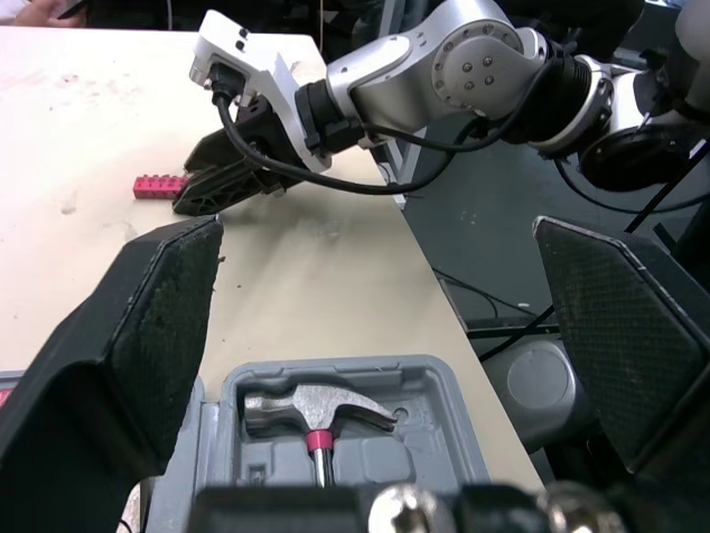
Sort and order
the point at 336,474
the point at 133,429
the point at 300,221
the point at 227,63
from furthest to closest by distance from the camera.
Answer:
the point at 300,221 → the point at 227,63 → the point at 336,474 → the point at 133,429

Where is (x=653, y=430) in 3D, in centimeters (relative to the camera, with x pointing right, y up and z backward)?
(4.4, -2.4, -6.4)

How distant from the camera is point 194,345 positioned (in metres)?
0.081

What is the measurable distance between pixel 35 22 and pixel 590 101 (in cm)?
94.7

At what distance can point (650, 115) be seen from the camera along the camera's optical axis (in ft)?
0.931

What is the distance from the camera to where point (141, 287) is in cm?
6.4

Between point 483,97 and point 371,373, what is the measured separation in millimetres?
182

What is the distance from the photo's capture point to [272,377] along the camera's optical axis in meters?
0.219

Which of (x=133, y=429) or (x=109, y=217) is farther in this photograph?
(x=109, y=217)

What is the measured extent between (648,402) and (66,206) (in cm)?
38.3

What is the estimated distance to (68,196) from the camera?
13.57 inches

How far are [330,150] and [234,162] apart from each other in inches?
2.71

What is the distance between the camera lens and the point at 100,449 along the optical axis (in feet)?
0.199

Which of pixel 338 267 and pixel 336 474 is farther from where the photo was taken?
pixel 338 267

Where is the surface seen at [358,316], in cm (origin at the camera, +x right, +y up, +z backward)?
(0.3, -3.2, -28.7)

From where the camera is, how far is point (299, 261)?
31.9 cm

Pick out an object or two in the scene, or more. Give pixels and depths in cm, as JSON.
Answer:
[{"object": "hammer", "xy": [315, 411], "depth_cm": 21.3}]

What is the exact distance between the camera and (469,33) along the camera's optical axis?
24.8 cm
